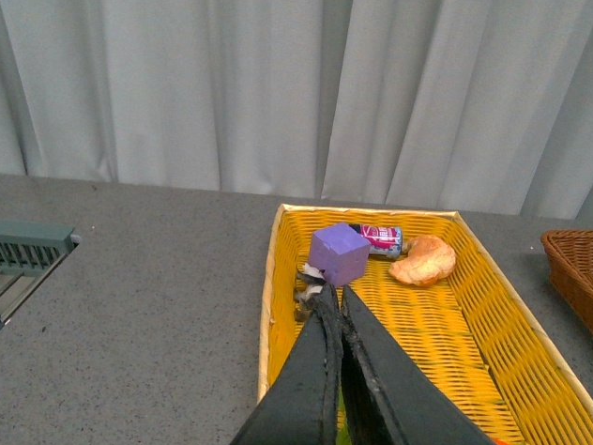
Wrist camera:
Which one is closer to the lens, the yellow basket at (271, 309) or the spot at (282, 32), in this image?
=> yellow basket at (271, 309)
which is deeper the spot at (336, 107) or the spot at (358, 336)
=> spot at (336, 107)
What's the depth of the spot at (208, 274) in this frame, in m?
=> 0.531
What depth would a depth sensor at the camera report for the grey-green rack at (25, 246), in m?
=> 0.581
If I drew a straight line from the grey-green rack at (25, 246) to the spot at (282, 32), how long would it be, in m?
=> 0.522
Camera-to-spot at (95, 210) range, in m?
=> 0.658
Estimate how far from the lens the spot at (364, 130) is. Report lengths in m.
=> 0.657
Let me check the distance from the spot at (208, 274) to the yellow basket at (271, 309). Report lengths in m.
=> 0.173
